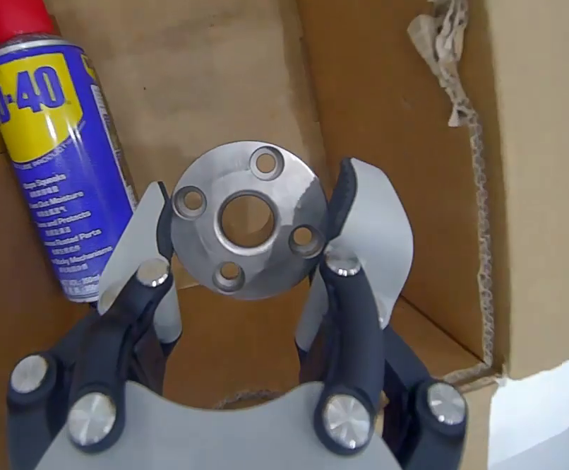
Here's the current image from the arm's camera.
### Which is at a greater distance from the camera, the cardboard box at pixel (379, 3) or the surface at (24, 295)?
surface at (24, 295)

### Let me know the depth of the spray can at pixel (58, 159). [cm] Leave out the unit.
17.2

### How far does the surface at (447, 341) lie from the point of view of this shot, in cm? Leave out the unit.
19.1

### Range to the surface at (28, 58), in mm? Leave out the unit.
152

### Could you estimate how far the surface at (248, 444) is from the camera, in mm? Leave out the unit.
59

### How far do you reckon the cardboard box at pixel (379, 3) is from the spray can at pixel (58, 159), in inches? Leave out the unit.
7.5

